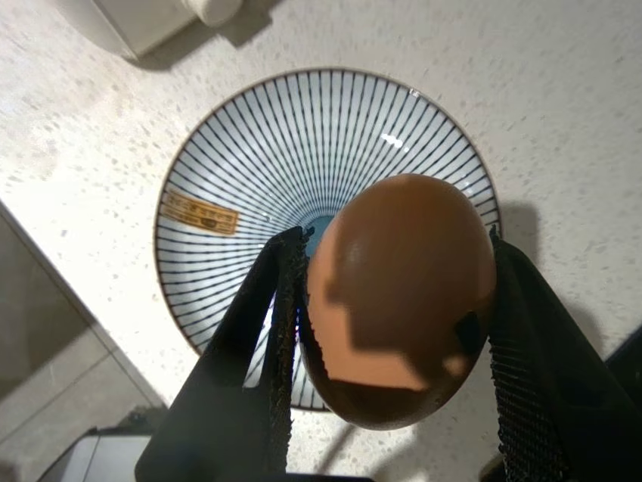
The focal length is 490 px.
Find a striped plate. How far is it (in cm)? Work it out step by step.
Pixel: (323, 131)
Opposite edges: (156, 249), (453, 121)
Size in the image = √((453 − 156)² + (249 − 121)²) = 323 px
Physical size ≈ 17.1 cm
Depth = focal length × physical size / size in the image = 490 × 17.1 / 323 = 25.9 cm
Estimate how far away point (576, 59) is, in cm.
30.1
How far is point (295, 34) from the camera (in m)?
0.298
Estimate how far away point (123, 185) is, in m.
0.287
